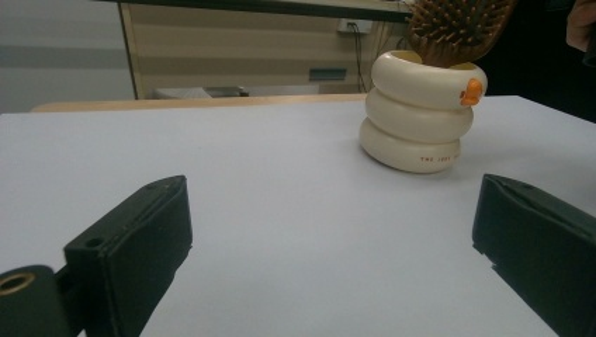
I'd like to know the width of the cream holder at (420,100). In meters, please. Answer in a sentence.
Measured across, the cream holder at (420,100) comes to 0.098 m.
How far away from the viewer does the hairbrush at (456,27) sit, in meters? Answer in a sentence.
The estimated depth of the hairbrush at (456,27) from the camera is 0.264 m.
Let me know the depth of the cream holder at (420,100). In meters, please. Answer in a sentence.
From the lens, the cream holder at (420,100) is about 0.258 m away.
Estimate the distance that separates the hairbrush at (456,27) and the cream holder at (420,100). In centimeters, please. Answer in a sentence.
From the hairbrush at (456,27) to the cream holder at (420,100) it is 7.4 cm.
